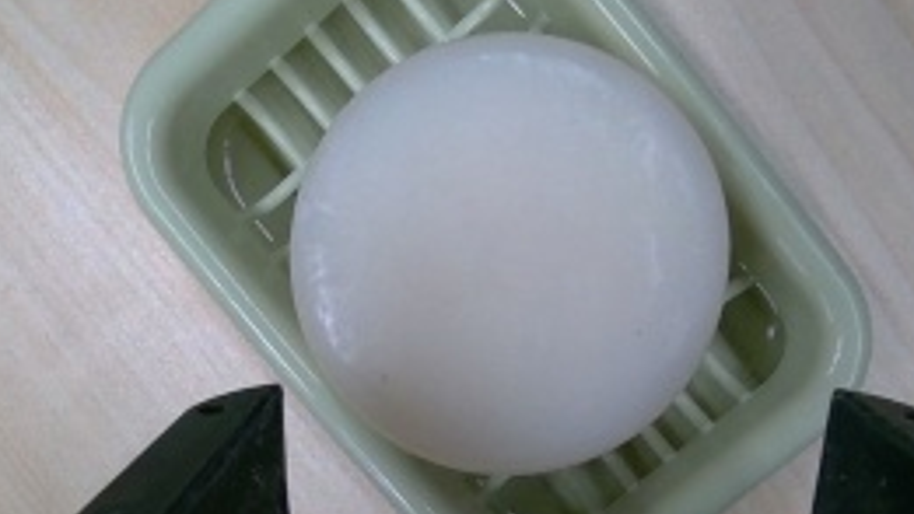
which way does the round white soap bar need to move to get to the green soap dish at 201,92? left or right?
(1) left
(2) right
1
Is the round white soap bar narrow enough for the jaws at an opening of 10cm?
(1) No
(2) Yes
2
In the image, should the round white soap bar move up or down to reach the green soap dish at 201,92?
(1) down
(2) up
2
